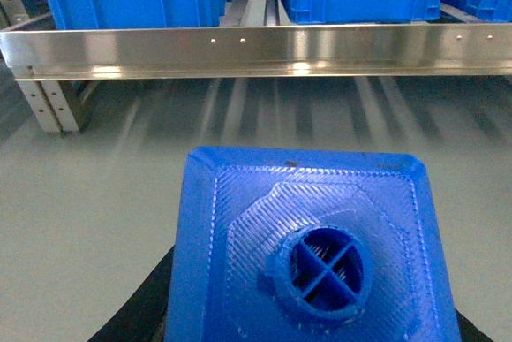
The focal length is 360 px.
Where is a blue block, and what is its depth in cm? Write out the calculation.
Position in the image: (309, 254)
Edges: (175, 252), (442, 252)
Size in the image = 442 - 175 = 267 px
True size ~ 4.9 cm
Distance = focal length * true size / size in the image = 360 * 4.9 / 267 = 6.6 cm
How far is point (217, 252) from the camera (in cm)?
6.3
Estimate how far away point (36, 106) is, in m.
0.961
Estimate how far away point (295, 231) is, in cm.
6.4
